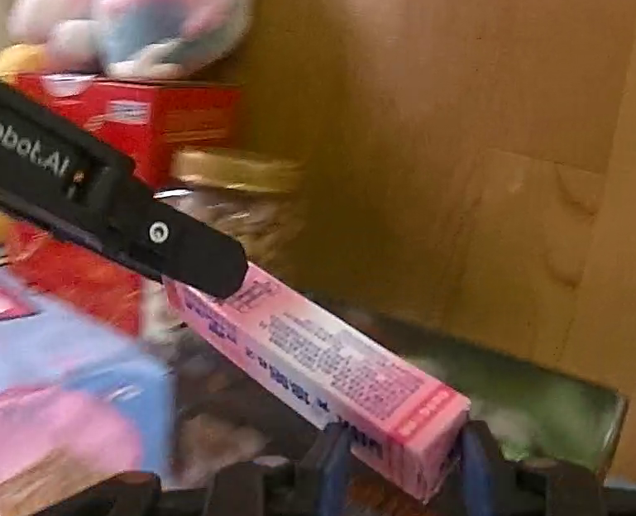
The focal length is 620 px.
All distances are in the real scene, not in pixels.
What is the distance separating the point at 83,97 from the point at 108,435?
0.267 metres

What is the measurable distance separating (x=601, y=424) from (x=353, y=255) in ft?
0.903

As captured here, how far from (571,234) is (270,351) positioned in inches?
12.62

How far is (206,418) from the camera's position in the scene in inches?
10.91

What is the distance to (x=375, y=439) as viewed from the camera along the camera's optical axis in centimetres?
13.9

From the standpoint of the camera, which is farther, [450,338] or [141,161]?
[141,161]

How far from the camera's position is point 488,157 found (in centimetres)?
43.3

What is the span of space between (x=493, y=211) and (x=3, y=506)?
371 mm

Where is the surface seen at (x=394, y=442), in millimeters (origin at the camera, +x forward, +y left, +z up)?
(133, -17, -41)

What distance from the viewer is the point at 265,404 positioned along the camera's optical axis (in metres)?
0.257

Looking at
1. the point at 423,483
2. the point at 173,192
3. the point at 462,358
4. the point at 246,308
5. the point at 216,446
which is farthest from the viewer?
the point at 173,192

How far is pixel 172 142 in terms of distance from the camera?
44.4cm

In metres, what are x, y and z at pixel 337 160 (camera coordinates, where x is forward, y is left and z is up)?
(0.503, -0.015, 0.081)

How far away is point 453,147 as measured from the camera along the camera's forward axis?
447mm

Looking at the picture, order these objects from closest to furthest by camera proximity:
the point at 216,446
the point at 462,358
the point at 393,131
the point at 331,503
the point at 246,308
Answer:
the point at 331,503 < the point at 246,308 < the point at 216,446 < the point at 462,358 < the point at 393,131

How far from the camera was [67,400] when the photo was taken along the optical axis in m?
0.360

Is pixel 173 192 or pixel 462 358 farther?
pixel 173 192

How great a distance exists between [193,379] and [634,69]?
33.7cm

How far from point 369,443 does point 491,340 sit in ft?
1.107

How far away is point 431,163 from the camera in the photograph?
459mm

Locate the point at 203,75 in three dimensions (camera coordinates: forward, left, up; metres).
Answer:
(0.565, 0.112, 0.174)

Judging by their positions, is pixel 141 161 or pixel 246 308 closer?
pixel 246 308

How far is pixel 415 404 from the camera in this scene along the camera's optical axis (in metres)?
0.138
